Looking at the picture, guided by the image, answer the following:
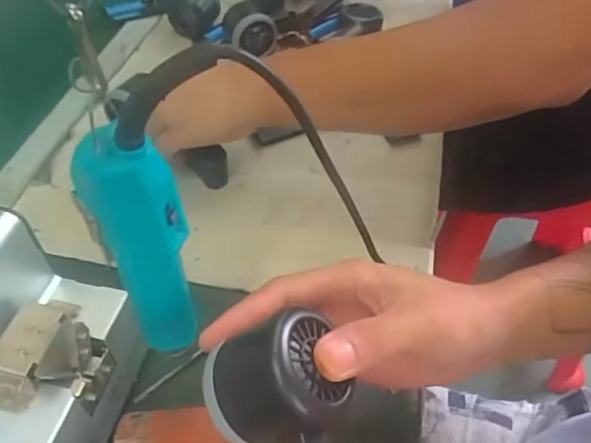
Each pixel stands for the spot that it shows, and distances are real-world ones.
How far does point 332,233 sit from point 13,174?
0.34m

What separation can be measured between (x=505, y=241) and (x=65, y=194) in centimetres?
115.3

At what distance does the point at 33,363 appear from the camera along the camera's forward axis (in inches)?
11.87

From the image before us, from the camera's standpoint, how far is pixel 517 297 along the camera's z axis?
31.9 centimetres

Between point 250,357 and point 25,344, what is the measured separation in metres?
0.15

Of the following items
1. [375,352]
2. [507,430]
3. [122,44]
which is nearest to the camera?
[375,352]

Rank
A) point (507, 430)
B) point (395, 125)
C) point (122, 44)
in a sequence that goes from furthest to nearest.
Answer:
1. point (122, 44)
2. point (507, 430)
3. point (395, 125)

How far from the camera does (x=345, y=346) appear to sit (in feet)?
0.80

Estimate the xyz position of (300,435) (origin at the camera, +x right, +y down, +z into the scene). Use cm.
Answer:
(0.2, 9.5, 23.4)

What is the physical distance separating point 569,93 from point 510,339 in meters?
0.19

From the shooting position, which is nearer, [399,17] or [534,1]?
[534,1]

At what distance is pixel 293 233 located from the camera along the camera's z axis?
1.633ft

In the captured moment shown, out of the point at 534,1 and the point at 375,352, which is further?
the point at 534,1

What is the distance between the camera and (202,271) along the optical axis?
47.5cm

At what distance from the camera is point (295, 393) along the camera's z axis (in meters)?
0.23

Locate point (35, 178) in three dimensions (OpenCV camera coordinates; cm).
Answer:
(-27.5, -4.5, 55.6)

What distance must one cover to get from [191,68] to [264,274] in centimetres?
30.9

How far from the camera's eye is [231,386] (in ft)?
0.80

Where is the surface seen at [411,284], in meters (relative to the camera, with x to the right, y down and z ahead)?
(0.064, 0.035, 0.291)

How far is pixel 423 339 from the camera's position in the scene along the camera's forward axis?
260 millimetres

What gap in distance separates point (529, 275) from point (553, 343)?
46 millimetres

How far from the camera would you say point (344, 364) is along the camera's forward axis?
238 millimetres
